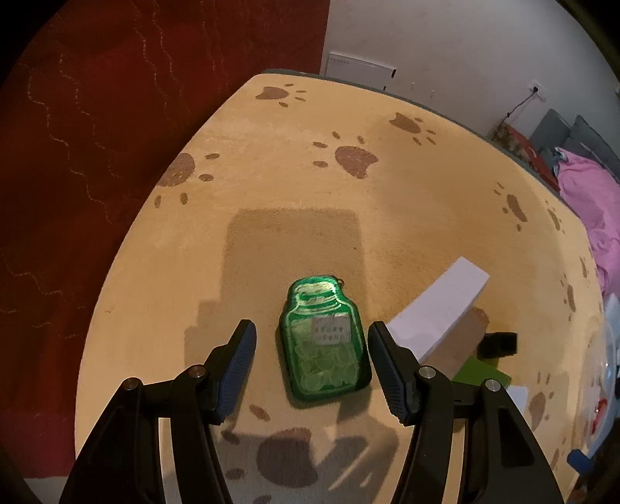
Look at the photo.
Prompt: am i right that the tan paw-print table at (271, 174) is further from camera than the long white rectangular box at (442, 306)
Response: Yes

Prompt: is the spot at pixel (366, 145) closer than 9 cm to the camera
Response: No

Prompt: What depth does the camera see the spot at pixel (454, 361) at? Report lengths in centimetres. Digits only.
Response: 12.2

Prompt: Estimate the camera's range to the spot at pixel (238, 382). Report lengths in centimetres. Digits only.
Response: 8.6

